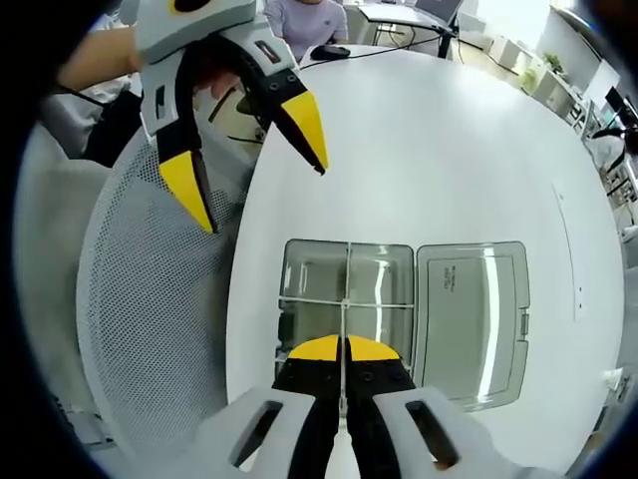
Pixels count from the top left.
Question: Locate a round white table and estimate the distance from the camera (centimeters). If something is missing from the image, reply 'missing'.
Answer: x=449, y=150, 27 cm

